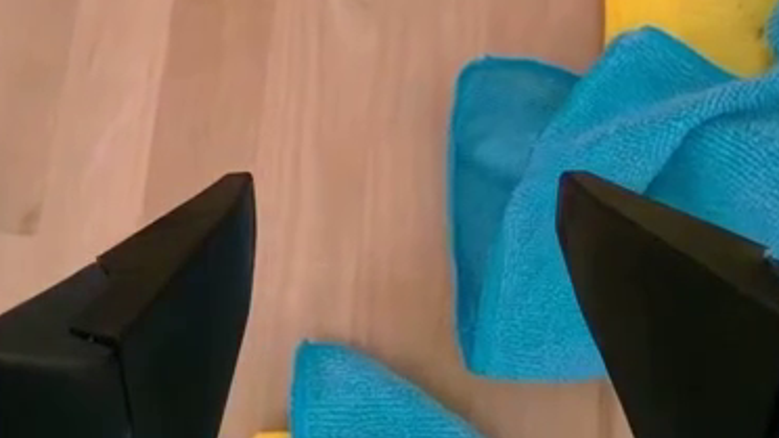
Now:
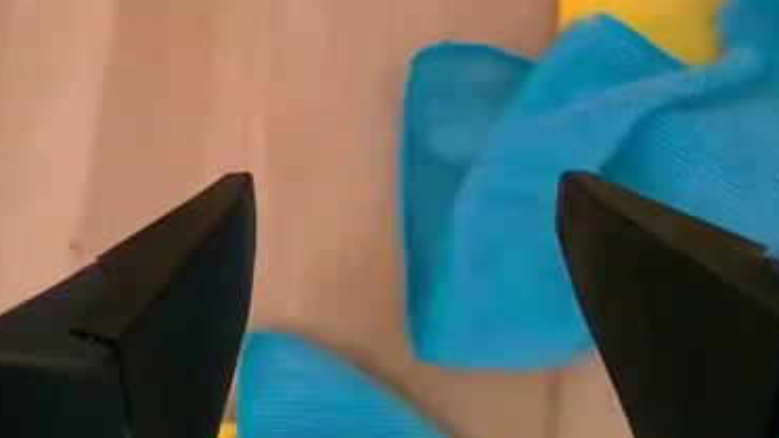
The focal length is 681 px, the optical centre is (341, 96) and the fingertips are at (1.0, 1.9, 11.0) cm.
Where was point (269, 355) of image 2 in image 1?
[320, 365]
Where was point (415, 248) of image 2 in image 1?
[464, 260]
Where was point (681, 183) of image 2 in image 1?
[733, 194]
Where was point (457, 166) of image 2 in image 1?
[504, 179]
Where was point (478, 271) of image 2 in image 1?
[526, 282]
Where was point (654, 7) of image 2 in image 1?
[702, 19]
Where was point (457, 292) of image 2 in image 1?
[506, 303]
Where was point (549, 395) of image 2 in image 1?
[600, 407]
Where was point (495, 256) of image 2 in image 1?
[543, 268]
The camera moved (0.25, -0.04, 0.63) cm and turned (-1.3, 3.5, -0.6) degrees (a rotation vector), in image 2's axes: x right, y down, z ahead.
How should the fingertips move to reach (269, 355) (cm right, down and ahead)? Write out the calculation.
Match in image 1: (320, 365)
Lens distortion: small
Corrected for the turn = (320, 365) rotated by (1.3, -3.5, 0.6) degrees = (276, 348)
Shift in x = 276 - 269 = 7 px, too small to triangulate
Depth by eye ~ 24.1 cm
Right of the camera = (x - centre x) * depth / focal length = (269 - 341) * 24.1 / 681 = -2.5 cm
Down from the camera = (y - centre y) * depth / focal length = (355 - 96) * 24.1 / 681 = 9.2 cm
Offset = (right, down, depth) - fingertips = (-2.5, 9.2, 24.1) - (1.0, 1.9, 11.0) = (-3.5, 7.3, 13.1) cm
Would closing now pinch that exact spot? no
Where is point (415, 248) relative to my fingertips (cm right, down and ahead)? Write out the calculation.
Match in image 1: (464, 260)
Lens distortion: small
Corrected for the turn = (464, 260) rotated by (1.3, -3.5, 0.6) degrees = (419, 243)
Shift in y = 243 - 248 = -5 px, too small to triangulate
Depth by eye ~ 25.1 cm
Right of the camera = (x - centre x) * depth / focal length = (415 - 341) * 25.1 / 681 = 2.7 cm
Down from the camera = (y - centre y) * depth / focal length = (248 - 96) * 25.1 / 681 = 5.6 cm
Offset = (right, down, depth) - fingertips = (2.7, 5.6, 25.1) - (1.0, 1.9, 11.0) = (1.7, 3.7, 14.1) cm
Would closing now pinch that exact spot? no
